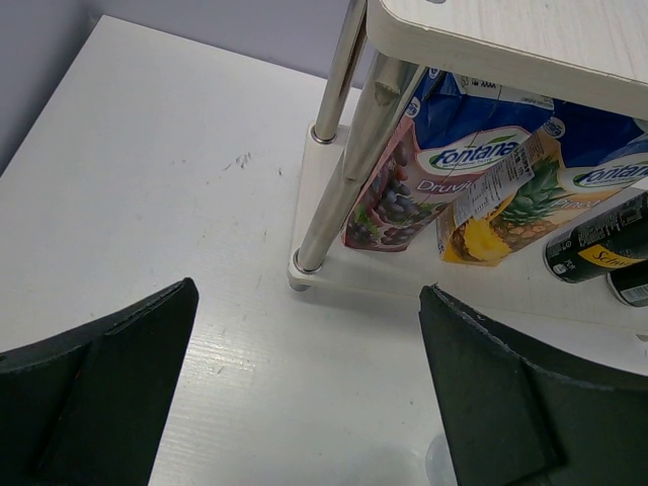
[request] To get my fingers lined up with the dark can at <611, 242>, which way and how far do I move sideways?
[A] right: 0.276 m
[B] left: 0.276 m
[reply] [A] right: 0.276 m
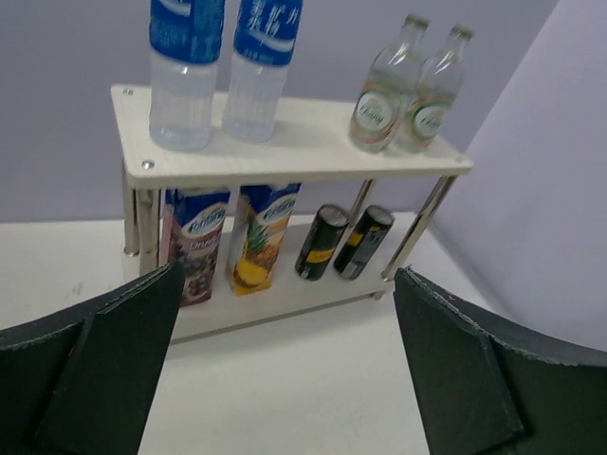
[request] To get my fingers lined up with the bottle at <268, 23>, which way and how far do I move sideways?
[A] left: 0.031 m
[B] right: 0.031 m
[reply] [A] left: 0.031 m
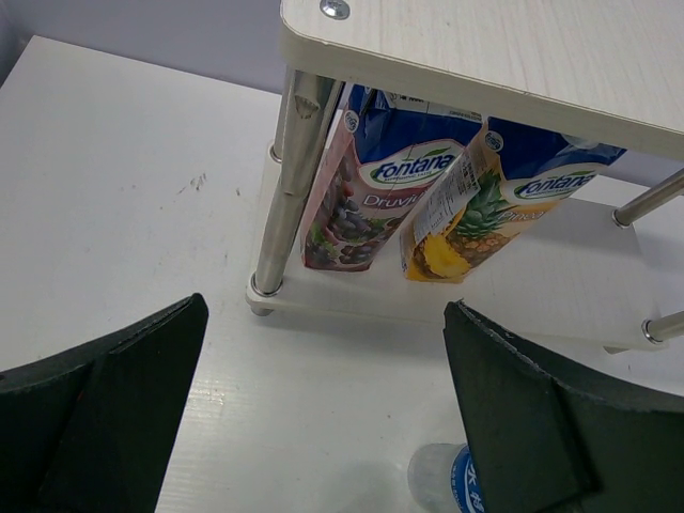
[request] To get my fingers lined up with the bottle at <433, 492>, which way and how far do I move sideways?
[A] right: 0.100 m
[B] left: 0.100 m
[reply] [A] right: 0.100 m
